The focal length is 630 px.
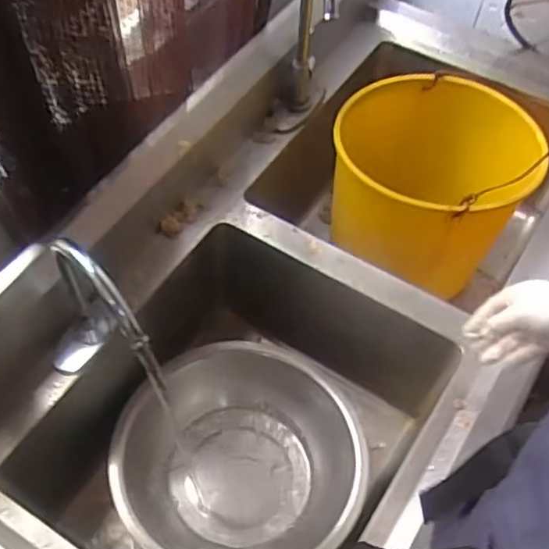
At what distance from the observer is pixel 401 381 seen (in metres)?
1.13

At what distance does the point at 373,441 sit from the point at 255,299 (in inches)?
12.05

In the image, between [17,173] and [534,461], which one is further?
[17,173]

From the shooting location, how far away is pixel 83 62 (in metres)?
0.75

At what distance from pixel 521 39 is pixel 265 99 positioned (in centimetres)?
47.8

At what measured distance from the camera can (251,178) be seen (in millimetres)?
1056

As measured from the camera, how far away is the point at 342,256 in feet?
3.08

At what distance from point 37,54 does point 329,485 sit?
686 millimetres

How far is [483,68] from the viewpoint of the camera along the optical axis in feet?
3.96

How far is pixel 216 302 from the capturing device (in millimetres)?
1035

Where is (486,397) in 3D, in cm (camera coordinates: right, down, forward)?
(26.6, 15.6, 78.8)

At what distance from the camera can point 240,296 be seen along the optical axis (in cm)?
104.4

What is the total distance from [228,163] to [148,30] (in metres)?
0.22

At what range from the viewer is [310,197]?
4.143 feet

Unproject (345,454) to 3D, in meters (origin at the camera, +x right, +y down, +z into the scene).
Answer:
(0.108, 0.275, 0.933)

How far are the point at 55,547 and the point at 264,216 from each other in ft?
1.81

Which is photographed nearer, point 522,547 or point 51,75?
point 522,547

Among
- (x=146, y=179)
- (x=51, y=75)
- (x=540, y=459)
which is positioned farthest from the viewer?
(x=146, y=179)

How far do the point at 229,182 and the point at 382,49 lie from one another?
0.43 m

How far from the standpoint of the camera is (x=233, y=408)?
1.04 m

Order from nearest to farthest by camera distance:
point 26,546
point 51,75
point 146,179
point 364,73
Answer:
point 26,546 < point 51,75 < point 146,179 < point 364,73

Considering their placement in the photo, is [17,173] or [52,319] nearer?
[17,173]

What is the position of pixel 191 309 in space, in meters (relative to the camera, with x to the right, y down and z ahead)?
(-0.134, 0.058, 1.002)
